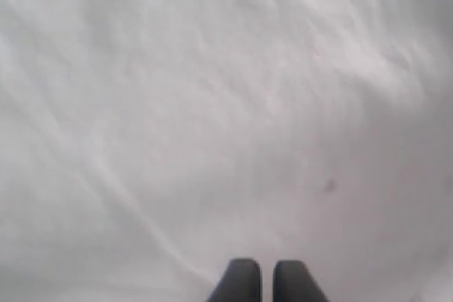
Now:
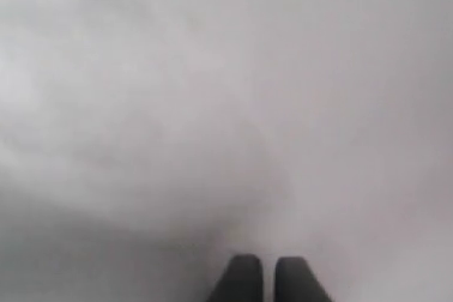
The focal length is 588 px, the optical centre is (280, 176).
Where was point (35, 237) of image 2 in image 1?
out of view
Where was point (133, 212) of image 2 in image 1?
[21, 255]
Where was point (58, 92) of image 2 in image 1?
out of view
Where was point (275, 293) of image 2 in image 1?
on the gripper
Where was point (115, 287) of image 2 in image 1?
out of view
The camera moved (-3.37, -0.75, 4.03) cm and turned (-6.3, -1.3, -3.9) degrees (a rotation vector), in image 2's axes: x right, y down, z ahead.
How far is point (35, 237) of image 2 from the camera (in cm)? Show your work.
Match in image 1: out of view, so can't triangulate
Estimated depth ≈ 9.7 cm
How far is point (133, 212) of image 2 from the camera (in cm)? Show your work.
Match in image 1: (21, 255)
Lens distortion: small
Without the rotation = (21, 255) rotated by (6.3, 1.3, 3.9) degrees = (36, 172)
Parallax in x = 36 − 133 = -97 px
Pixels from centre = 36 − 280 = -244 px
Depth = (focal length × move right − pixels from centre × move ahead) ÷ parallax = (588 × (-3.37) − (-244) × 4.03) ÷ (-97) = (-1981.56 − (-983.32)) ÷ (-97) = -998.24 ÷ (-97) = 10.3 cm
